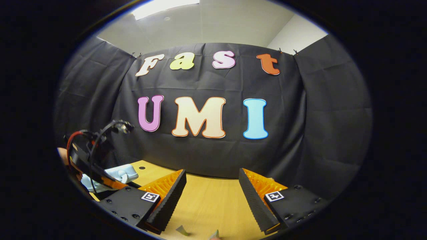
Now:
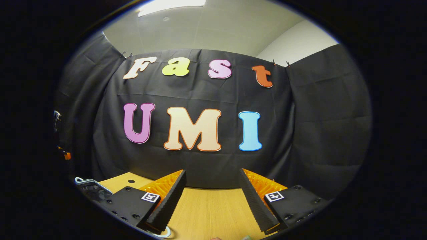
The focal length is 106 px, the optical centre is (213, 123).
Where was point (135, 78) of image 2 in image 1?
[146, 75]
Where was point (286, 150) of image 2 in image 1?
[295, 141]
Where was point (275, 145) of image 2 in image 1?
[283, 134]
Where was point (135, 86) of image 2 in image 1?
[146, 82]
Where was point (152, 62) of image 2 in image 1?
[160, 59]
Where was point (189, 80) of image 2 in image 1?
[195, 72]
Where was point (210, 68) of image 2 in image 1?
[214, 60]
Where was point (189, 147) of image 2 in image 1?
[195, 133]
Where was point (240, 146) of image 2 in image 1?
[244, 134]
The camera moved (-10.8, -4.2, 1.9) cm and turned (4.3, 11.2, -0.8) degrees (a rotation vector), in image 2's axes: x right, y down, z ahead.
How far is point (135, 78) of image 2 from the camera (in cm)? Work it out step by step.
Same point in image 1: (146, 75)
Lens distortion: too large to triangulate
Depth ≈ 64.8 cm
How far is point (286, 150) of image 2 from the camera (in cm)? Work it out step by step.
Same point in image 1: (295, 141)
Lens distortion: too large to triangulate
Depth ≈ 74.3 cm
